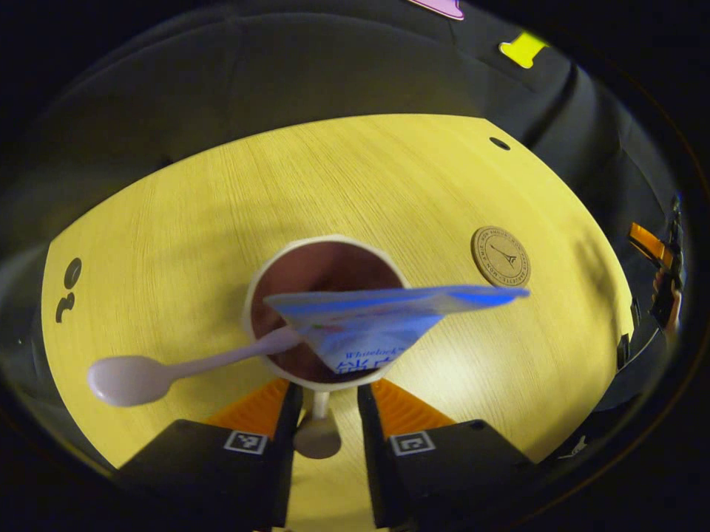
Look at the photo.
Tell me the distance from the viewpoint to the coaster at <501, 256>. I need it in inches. 9.5 inches.
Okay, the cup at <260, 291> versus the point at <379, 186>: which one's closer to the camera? The cup at <260, 291>.
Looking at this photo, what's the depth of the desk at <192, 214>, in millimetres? 220 millimetres.
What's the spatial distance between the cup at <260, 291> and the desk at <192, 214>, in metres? 0.206 metres.
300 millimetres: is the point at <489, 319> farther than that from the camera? Nope.
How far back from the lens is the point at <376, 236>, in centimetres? 23.3 centimetres.
